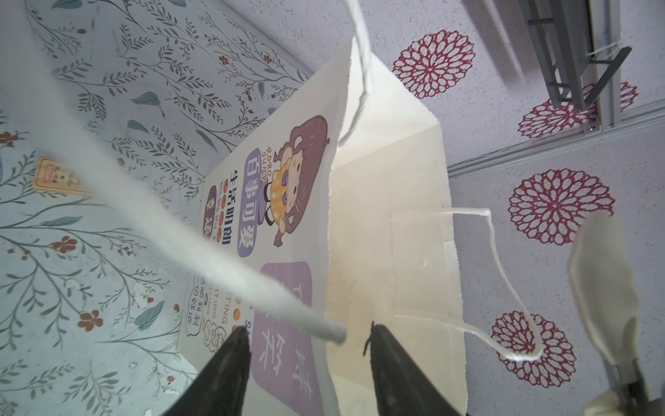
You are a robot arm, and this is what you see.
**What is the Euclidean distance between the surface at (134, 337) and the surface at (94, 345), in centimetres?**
3.3 cm

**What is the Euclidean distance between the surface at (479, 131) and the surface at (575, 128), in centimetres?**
23.3 cm

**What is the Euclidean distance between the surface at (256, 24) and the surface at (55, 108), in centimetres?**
35.3 cm

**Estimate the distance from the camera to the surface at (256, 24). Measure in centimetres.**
45.7 cm

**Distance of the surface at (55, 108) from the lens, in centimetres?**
25.1 cm

